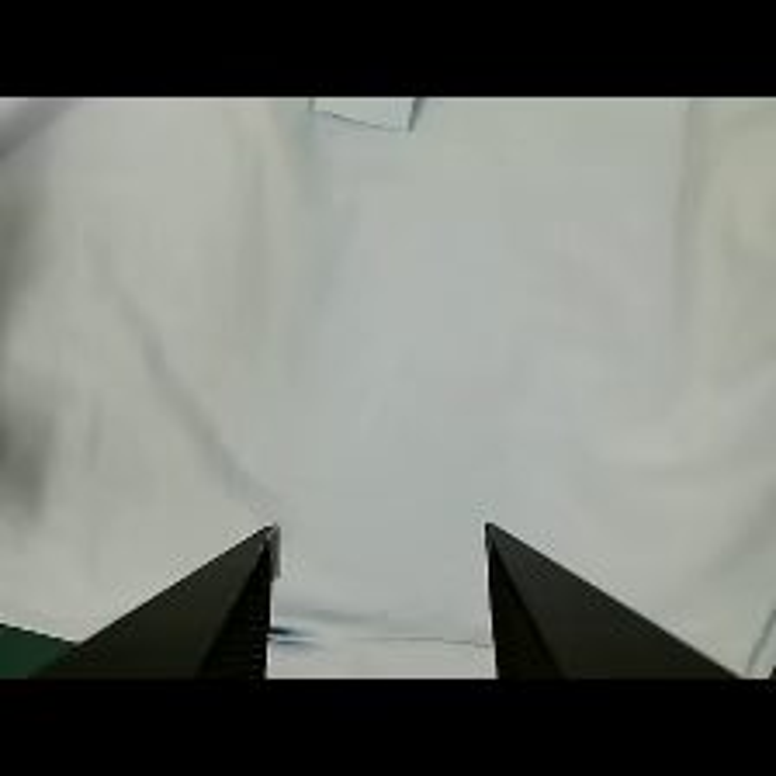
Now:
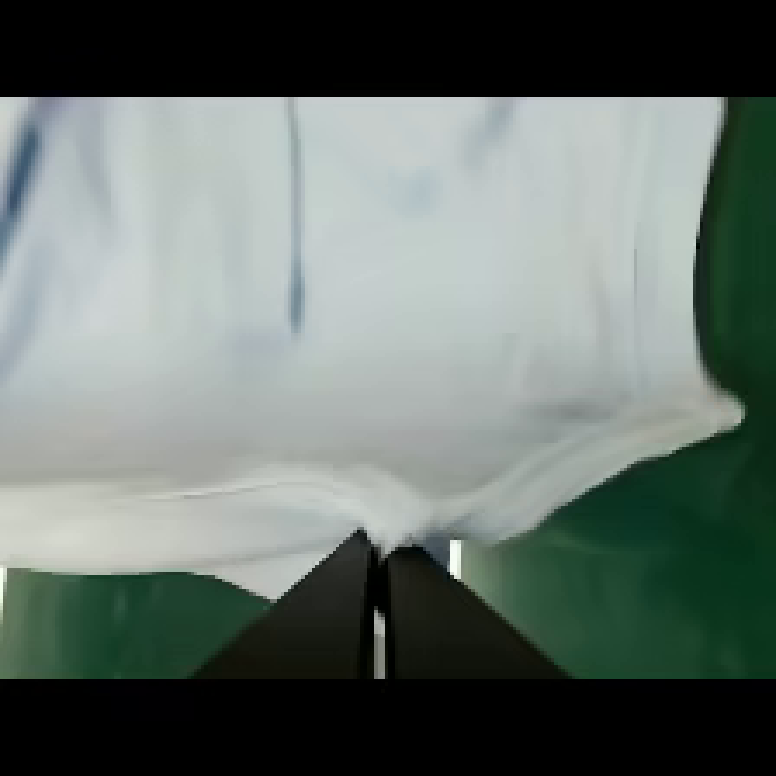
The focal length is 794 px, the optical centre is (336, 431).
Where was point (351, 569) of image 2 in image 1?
on the gripper
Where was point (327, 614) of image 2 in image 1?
on the gripper
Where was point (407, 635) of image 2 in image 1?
on the gripper
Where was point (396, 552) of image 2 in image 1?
on the gripper
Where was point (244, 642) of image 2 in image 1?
on the gripper
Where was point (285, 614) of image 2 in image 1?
on the gripper
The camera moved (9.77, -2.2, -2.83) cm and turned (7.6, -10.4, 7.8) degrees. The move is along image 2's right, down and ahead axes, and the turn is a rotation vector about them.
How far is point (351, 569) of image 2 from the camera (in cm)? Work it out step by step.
In image 1: it moves with the camera, so can't triangulate
Depth: about 14.2 cm
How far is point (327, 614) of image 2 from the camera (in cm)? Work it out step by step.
In image 1: it moves with the camera, so can't triangulate
Depth: about 12.2 cm
